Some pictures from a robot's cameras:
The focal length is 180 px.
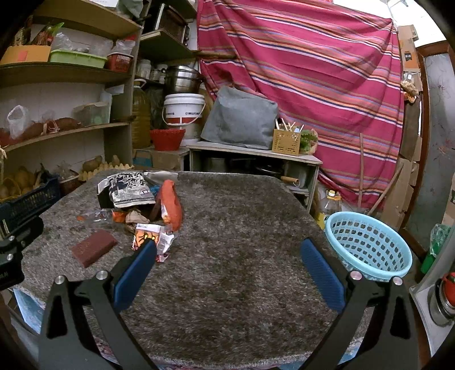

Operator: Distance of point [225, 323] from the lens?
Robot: About 151 mm from the camera.
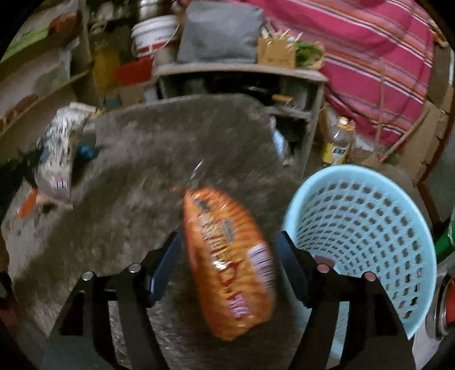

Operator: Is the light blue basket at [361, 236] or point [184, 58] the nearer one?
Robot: It looks like the light blue basket at [361, 236] is nearer.
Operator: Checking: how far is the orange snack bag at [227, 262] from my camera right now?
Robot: That's 121 mm.
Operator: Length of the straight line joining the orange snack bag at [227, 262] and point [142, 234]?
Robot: I'd say 97 mm.
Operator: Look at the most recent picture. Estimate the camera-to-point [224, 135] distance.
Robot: Somewhere near 274 mm.
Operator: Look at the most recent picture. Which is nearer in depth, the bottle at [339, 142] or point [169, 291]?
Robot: Going with point [169, 291].
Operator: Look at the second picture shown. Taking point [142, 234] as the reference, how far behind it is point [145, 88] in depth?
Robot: Roughly 466 mm farther from the camera.
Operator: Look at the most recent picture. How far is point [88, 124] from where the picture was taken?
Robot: 394 mm.
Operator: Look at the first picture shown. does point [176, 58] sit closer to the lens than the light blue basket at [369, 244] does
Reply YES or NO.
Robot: NO
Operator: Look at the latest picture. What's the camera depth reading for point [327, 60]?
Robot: About 700 mm from the camera.
